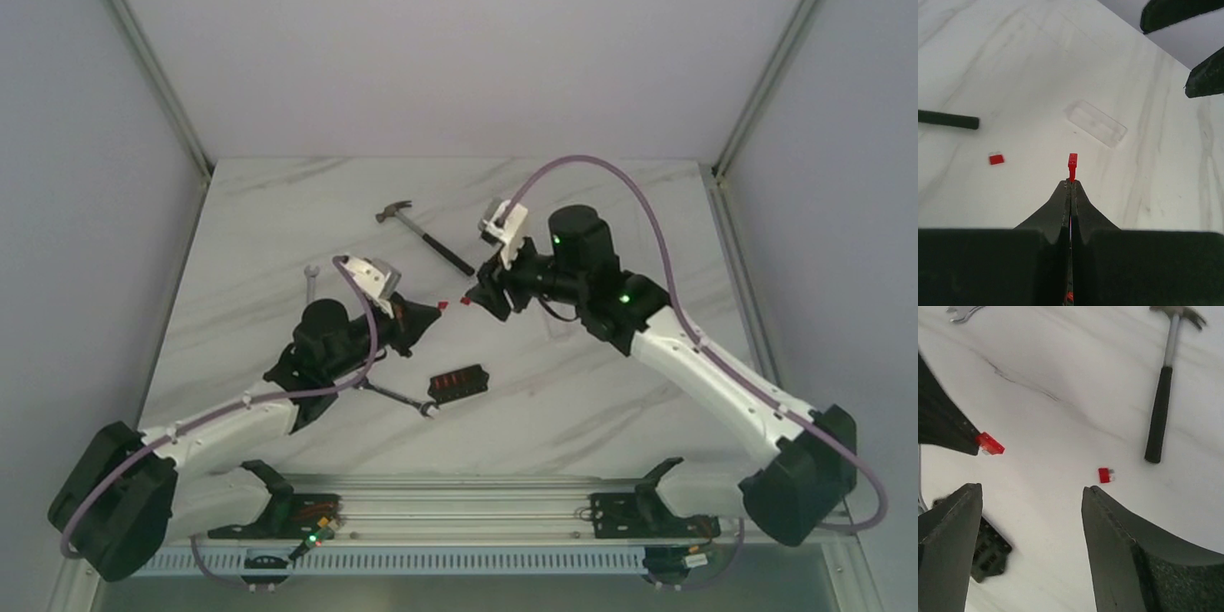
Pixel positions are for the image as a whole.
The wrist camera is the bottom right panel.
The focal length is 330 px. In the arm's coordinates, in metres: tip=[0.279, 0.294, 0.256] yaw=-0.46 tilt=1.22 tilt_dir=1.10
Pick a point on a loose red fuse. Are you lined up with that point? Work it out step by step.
Loose red fuse: at (1104, 475)
Where the gripper would land if lowered vertically: (1024, 537)
Gap right in the image: about 0.095 m
Gap up in the image: about 0.074 m
Image right, in the arm's axes = (cos(yaw), sin(yaw)) = (cos(-0.46), sin(-0.46)) = (0.896, -0.444)
Image up, in the arm's axes = (-sin(yaw), cos(yaw)) = (0.444, 0.896)
Move = gap right * image right + gap up * image up = 0.095 * (0.896, -0.444) + 0.074 * (0.444, 0.896) = (0.118, 0.024) m
Goal = tip + move = (0.279, 0.294) + (0.118, 0.024) = (0.397, 0.318) m
Distance to move = sqrt(0.118^2 + 0.024^2) = 0.120 m
Lined up (within 0.02 m)? 0.120 >= 0.02, so no
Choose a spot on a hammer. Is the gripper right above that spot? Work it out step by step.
Hammer: at (1164, 392)
Where the gripper would land if lowered vertically: (1024, 537)
Gap right in the image: about 0.176 m
Gap up in the image: about 0.180 m
Image right, in the arm's axes = (cos(yaw), sin(yaw)) = (cos(-0.46), sin(-0.46)) = (0.896, -0.444)
Image up, in the arm's axes = (-sin(yaw), cos(yaw)) = (0.444, 0.896)
Move = gap right * image right + gap up * image up = 0.176 * (0.896, -0.444) + 0.180 * (0.444, 0.896) = (0.238, 0.083) m
Goal = tip + move = (0.279, 0.294) + (0.238, 0.083) = (0.517, 0.377) m
Distance to move = sqrt(0.238^2 + 0.083^2) = 0.252 m
Lined up (within 0.02 m)? 0.252 >= 0.02, so no
